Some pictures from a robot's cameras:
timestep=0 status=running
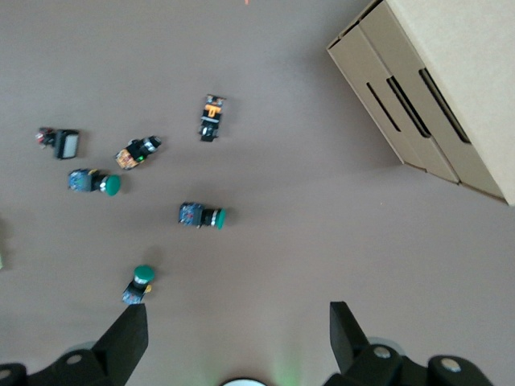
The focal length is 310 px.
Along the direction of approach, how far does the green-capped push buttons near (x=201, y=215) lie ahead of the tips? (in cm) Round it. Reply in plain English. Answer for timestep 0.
The gripper's remaining advance to be level with the green-capped push buttons near (x=201, y=215) is 39 centimeters.
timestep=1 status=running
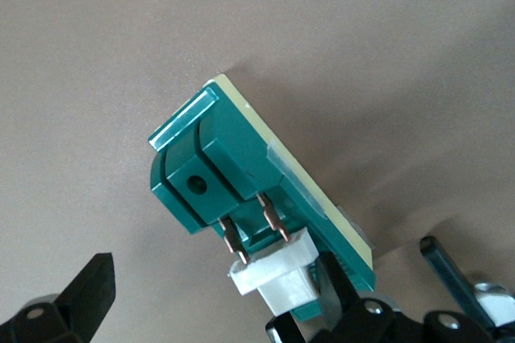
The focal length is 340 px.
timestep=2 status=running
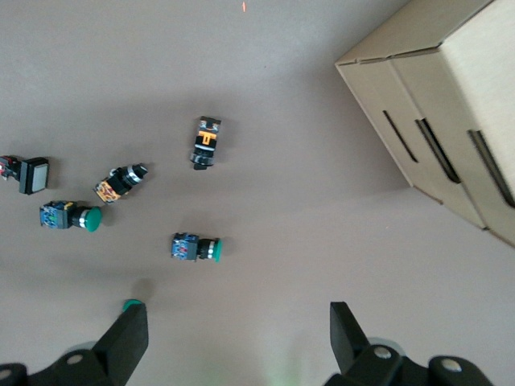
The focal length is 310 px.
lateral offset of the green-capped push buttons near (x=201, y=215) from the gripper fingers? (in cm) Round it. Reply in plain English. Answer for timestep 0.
The lateral shift required before the jaws line up with the green-capped push buttons near (x=201, y=215) is 9 centimeters left.
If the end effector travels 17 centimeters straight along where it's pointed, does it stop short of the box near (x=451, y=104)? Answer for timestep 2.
No.
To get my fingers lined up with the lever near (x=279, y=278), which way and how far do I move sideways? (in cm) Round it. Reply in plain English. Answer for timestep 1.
Centering the tool tip on the lever near (x=279, y=278) calls for a sideways translation of 3 centimeters right.
